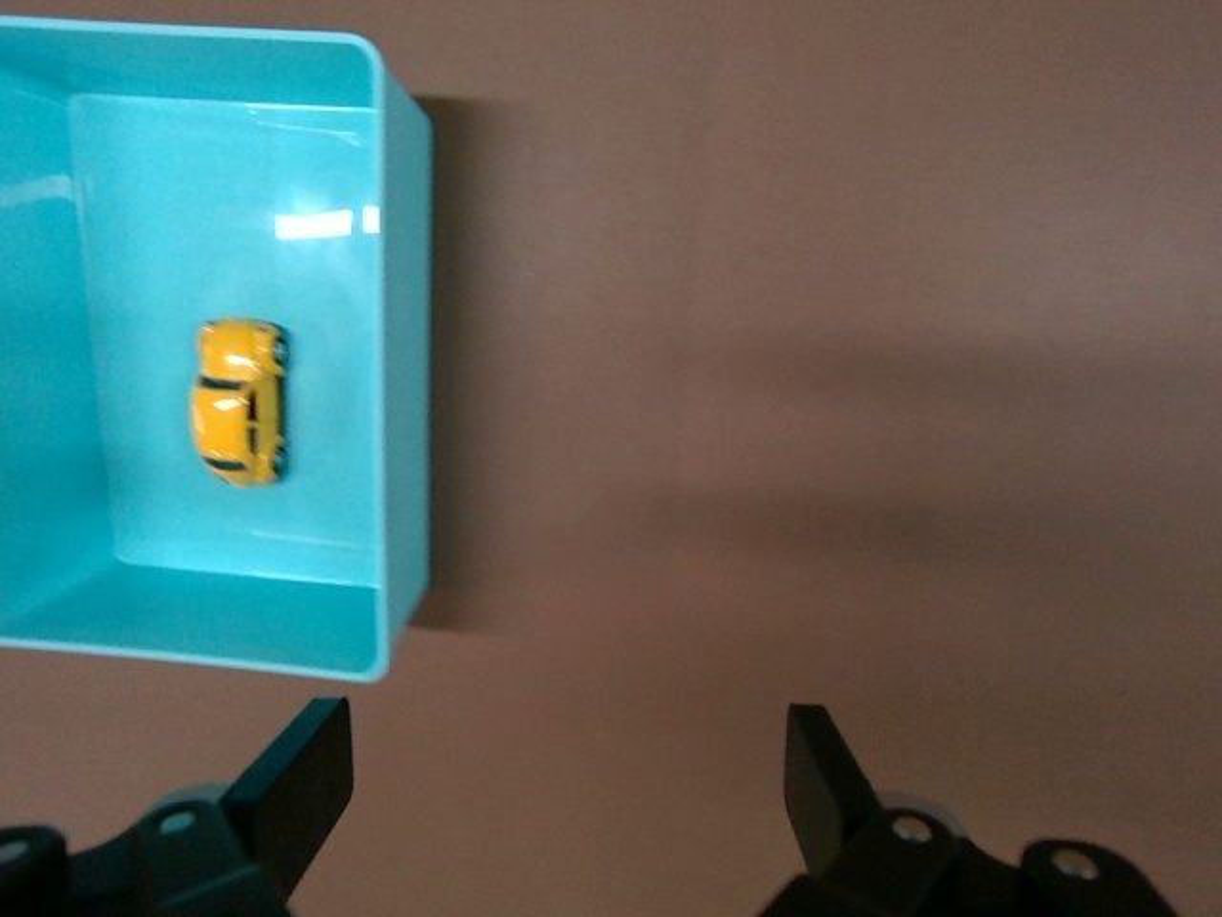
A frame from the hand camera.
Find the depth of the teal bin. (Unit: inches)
17.4 inches
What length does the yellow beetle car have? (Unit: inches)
4.0 inches
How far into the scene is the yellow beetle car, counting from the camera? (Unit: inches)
17.6 inches
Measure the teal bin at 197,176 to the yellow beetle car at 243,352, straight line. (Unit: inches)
4.3 inches
